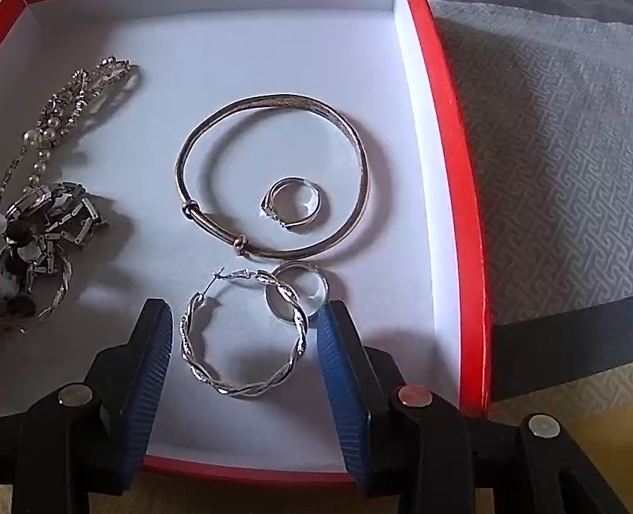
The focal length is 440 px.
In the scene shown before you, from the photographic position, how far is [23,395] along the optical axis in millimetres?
120

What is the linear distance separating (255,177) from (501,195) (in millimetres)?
92

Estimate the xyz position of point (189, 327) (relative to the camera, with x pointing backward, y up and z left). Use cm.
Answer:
(-13.4, -2.3, 3.9)

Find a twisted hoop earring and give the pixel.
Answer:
(242,335)

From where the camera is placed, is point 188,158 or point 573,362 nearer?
point 573,362

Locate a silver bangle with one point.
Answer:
(270, 176)

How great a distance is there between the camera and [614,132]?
0.172 meters

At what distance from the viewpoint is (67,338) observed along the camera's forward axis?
0.130 metres

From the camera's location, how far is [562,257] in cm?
14.3

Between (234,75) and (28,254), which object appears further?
(234,75)

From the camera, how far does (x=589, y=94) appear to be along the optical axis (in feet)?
0.601

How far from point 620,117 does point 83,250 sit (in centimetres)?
25.0

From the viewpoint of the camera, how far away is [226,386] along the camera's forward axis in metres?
0.127

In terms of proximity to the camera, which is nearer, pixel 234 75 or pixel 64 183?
pixel 64 183

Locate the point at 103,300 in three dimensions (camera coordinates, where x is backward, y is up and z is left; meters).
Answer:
(-0.136, -0.016, 0.070)

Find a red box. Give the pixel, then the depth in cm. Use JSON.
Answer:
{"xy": [447, 111], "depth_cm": 13.2}

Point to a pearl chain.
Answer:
(62,118)

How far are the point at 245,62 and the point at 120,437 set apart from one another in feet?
0.537

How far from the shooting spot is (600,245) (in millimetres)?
145

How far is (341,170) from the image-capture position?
16.0 centimetres

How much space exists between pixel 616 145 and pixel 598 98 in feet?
0.105
